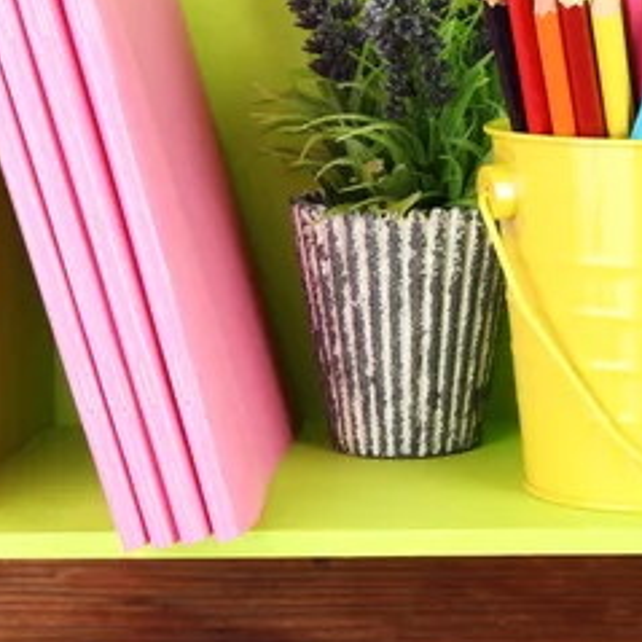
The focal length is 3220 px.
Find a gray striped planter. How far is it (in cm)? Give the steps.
Location: (401, 326)
Edges: (380, 216), (425, 455)
Apparent size = sqrt((425 - 380)**2 + (455 - 216)**2) = 243 px
Physical size ~ 7.3 cm
Distance = focal length * physical size / apparent size = 3220 * 7.3 / 243 = 96.7 cm
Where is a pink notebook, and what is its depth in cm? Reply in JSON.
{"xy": [157, 141], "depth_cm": 89.9}
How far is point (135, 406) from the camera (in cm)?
86.8
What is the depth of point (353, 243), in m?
0.95
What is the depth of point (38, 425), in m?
1.02
